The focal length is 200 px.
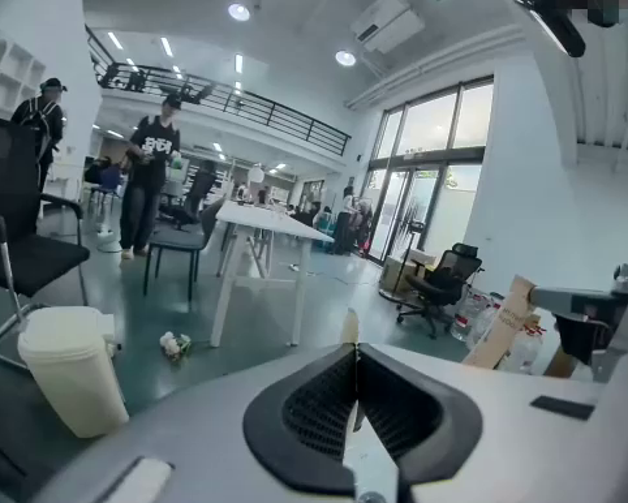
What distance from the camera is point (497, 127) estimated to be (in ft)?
6.043

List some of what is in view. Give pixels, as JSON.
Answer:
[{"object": "white table", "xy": [257, 229]}]

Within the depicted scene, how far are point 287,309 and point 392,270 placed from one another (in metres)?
1.880

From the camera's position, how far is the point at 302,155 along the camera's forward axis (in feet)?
17.607

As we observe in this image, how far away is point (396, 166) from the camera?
160.69 inches

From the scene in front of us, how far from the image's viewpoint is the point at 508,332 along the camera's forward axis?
0.160 meters

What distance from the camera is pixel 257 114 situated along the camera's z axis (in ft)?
16.205

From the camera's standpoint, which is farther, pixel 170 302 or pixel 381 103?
pixel 381 103

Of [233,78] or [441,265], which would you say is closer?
[441,265]

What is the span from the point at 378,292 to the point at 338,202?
3.711 m

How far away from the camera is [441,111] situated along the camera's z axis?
10.128 ft

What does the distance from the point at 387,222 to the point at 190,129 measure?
20.624ft

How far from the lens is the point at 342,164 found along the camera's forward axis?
576.8cm

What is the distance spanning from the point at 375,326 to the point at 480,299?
3.706 ft

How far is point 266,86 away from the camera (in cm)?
461.8

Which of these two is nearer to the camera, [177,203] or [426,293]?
[426,293]

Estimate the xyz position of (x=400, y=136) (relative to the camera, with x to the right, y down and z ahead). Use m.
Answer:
(2.071, -2.910, 4.148)

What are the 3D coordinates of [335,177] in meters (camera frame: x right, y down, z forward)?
(0.654, -2.402, 6.137)
